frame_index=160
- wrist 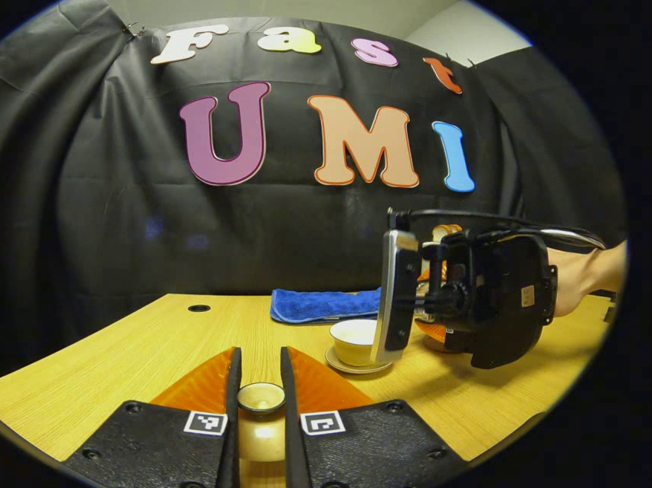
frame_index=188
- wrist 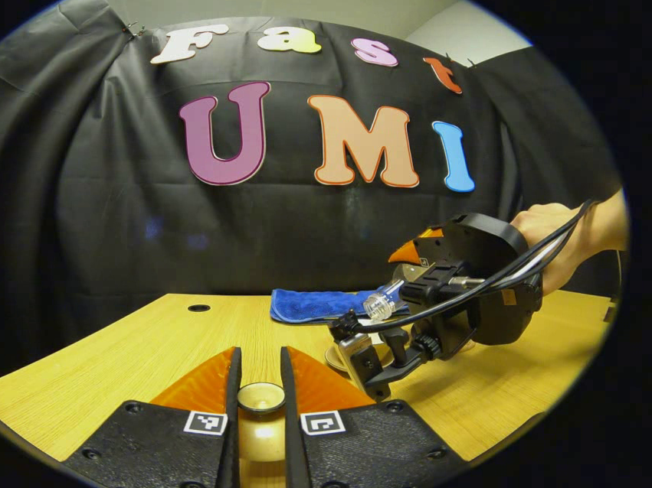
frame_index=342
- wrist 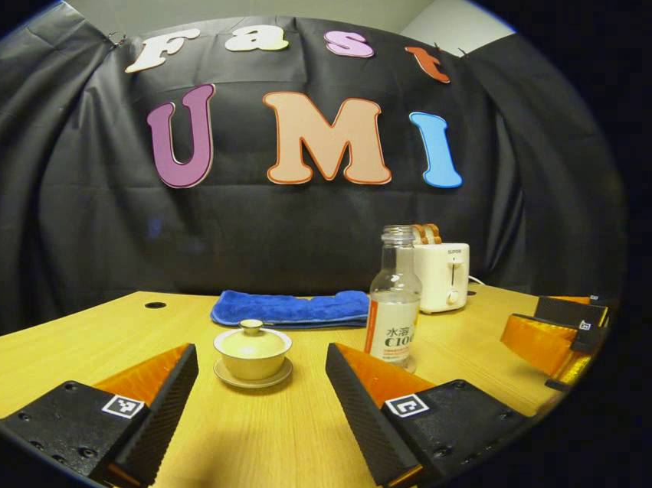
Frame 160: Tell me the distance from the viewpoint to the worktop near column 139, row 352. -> approximately 24.0 cm
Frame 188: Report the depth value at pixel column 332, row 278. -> approximately 69.0 cm
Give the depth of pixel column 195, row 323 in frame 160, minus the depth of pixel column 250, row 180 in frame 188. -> -19.5 cm
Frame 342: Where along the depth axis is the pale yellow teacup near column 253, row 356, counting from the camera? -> approximately 21.5 cm
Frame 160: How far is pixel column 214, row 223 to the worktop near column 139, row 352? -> approximately 44.2 cm
